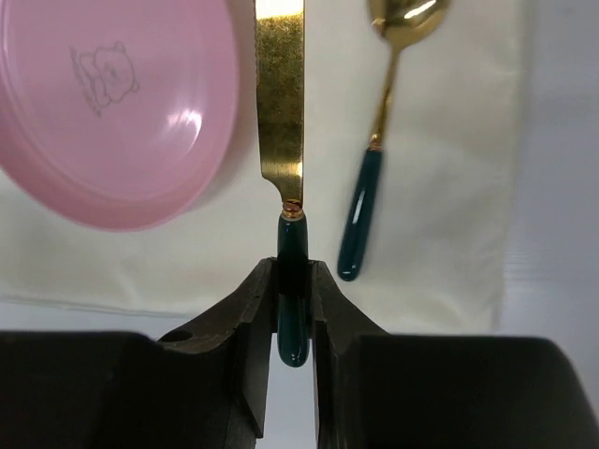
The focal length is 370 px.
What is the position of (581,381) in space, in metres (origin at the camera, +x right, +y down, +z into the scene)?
(0.182, 0.106, 0.241)

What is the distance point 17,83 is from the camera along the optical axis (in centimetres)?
25.3

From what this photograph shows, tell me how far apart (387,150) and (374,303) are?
104 millimetres

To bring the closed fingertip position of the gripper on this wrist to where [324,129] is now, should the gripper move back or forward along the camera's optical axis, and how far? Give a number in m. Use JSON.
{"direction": "forward", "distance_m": 0.072}

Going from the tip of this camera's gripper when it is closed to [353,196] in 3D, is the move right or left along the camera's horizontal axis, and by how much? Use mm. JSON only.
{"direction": "right", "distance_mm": 34}

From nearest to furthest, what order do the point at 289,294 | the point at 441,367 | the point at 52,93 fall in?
1. the point at 441,367
2. the point at 289,294
3. the point at 52,93

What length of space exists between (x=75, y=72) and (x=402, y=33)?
211mm

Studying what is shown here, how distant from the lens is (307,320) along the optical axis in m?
0.140

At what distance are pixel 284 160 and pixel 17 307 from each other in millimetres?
354

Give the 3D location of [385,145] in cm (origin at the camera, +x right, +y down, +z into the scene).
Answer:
(4.6, -4.5, 21.7)

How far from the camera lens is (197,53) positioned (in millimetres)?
219

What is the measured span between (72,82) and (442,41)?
0.236 meters

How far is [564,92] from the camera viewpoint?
7.49 inches

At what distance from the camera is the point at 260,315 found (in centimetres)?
9.6

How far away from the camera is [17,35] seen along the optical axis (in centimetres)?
24.0

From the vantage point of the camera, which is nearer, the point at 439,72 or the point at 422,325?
the point at 439,72

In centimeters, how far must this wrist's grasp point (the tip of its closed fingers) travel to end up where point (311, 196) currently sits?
9.4

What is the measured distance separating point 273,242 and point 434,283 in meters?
0.110

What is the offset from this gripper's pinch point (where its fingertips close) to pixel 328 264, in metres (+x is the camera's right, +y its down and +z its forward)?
(0.019, 0.009, 0.099)

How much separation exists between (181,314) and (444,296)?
0.196 m

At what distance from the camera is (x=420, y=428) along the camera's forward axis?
0.029 meters

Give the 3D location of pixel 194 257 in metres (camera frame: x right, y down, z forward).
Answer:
(-0.083, 0.026, 0.268)

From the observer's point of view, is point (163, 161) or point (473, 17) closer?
point (473, 17)

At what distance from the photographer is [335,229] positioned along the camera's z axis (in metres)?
0.240

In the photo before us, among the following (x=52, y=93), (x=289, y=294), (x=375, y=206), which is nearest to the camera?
(x=289, y=294)

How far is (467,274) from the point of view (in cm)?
23.3

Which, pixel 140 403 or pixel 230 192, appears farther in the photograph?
pixel 230 192
